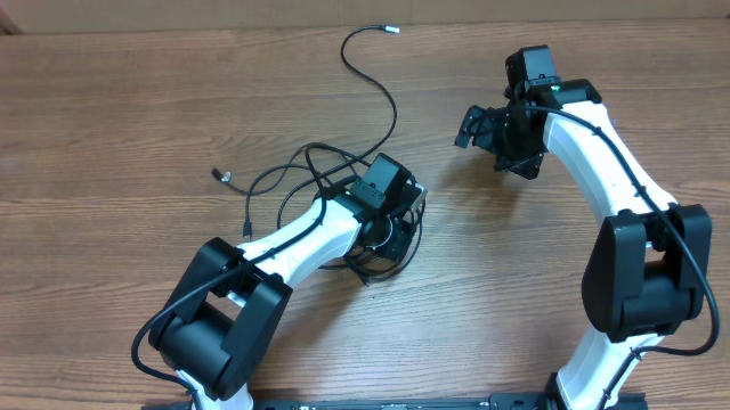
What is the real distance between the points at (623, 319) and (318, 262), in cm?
31.1
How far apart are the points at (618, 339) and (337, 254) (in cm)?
31.3
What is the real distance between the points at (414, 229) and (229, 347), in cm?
40.3
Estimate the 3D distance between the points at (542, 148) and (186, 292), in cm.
60.6
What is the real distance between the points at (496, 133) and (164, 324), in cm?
53.6
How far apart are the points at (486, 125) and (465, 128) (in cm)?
3.2
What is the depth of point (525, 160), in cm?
80.2
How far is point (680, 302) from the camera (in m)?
0.490
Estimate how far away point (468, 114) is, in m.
0.815
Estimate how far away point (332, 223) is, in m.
0.591
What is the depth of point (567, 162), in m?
0.594
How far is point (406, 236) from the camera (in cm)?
79.9
